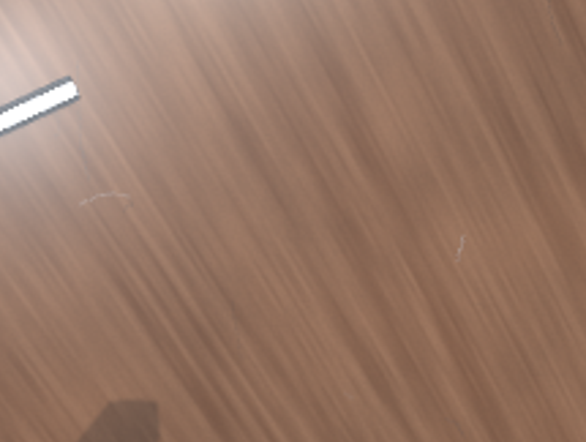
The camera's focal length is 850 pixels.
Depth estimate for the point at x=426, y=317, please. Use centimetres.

21.7

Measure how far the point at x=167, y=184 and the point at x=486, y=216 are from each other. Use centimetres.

7.9

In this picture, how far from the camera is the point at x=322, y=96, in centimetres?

19.9

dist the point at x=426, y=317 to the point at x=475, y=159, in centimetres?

4.0

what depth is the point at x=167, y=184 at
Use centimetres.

19.0

